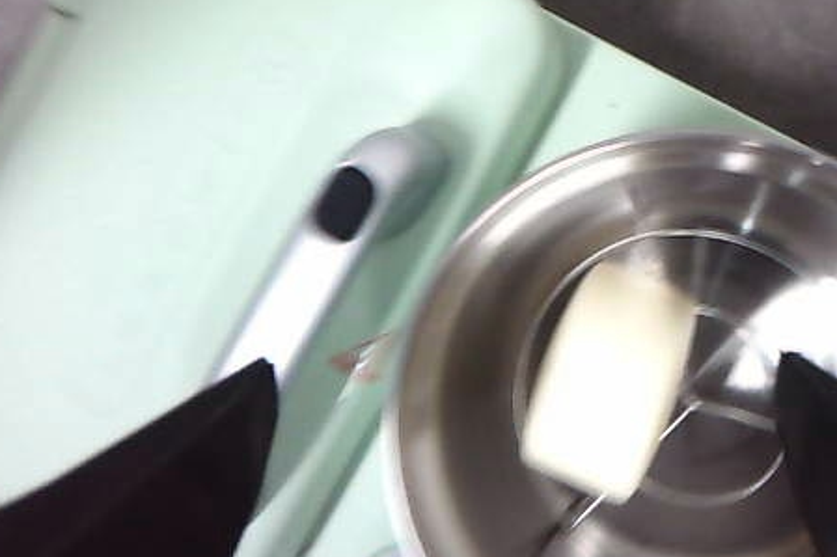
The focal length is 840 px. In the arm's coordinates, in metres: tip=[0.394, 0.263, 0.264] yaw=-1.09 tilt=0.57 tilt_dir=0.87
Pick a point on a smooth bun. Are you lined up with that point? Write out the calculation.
Smooth bun: at (606, 379)
Going straight down, the gripper lands at: (611, 352)
Offset right in the image ≈ -0.001 m
Offset up in the image ≈ -0.006 m
Image right, in the arm's axes = (cos(yaw), sin(yaw)) = (cos(-1.09), sin(-1.09)) = (0.462, -0.887)
Image up, in the arm's axes = (-sin(yaw), cos(yaw)) = (0.887, 0.462)
Move = offset right * image right + offset up * image up = -0.001 * (0.462, -0.887) + (-0.006) * (0.887, 0.462) = (-0.006, -0.002) m
New position = tip + move = (0.394, 0.263) + (-0.006, -0.002) = (0.388, 0.261) m
Distance to move = sqrt((-0.006)^2 + (-0.002)^2) = 0.006 m
Lined up (within 0.02 m)? 0.006 < 0.02, so yes
